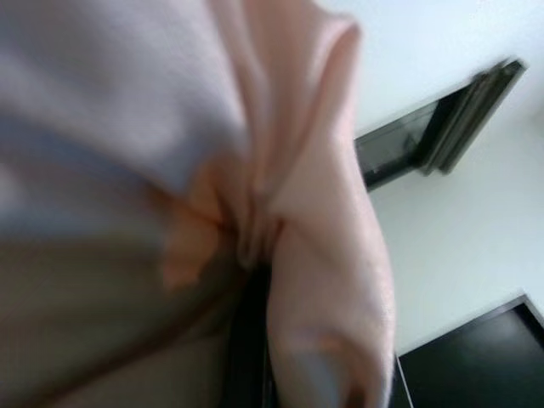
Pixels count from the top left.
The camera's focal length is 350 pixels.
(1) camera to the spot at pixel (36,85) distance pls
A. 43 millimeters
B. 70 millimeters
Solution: B. 70 millimeters
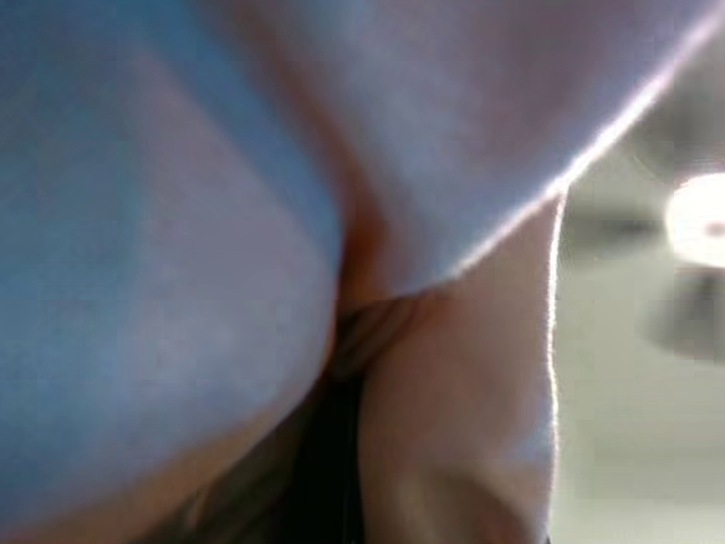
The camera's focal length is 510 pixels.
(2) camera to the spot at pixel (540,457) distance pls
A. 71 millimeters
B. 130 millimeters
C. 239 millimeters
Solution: A. 71 millimeters
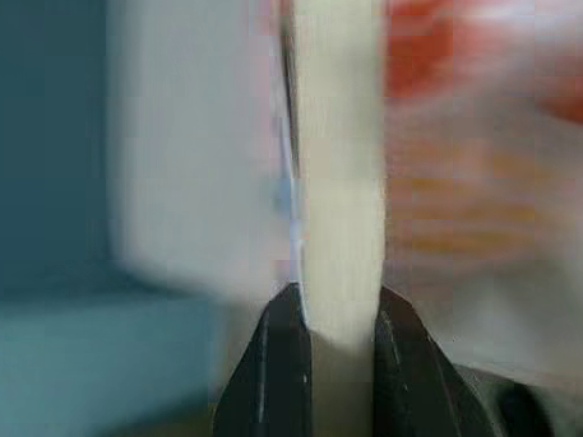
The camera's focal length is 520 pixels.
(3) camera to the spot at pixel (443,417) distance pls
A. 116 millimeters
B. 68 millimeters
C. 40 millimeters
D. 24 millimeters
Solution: B. 68 millimeters
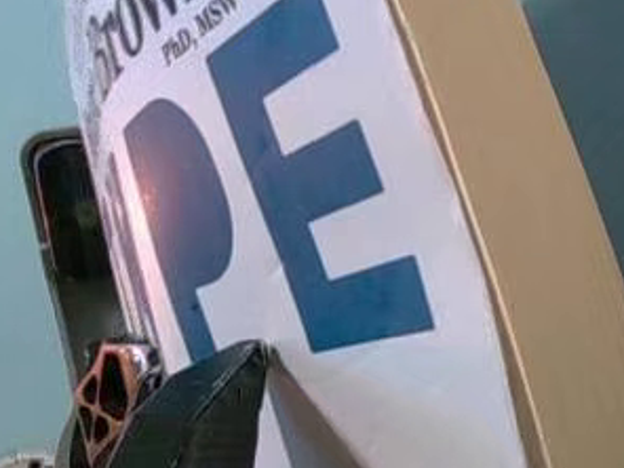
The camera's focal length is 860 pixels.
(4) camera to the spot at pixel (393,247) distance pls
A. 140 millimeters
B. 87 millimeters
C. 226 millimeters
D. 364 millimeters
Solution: B. 87 millimeters
